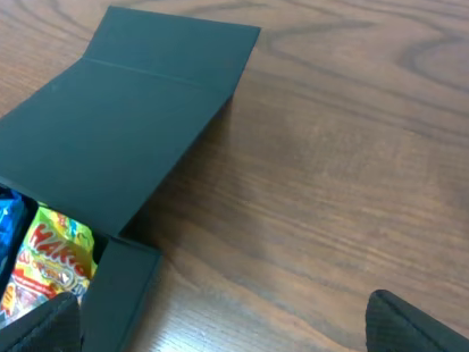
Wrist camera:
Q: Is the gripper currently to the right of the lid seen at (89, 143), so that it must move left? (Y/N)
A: Y
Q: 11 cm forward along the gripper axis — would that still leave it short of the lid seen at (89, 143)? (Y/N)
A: Y
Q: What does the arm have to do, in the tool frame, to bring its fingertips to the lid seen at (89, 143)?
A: left by 11.7 cm; down by 3.1 cm; forward by 24.1 cm
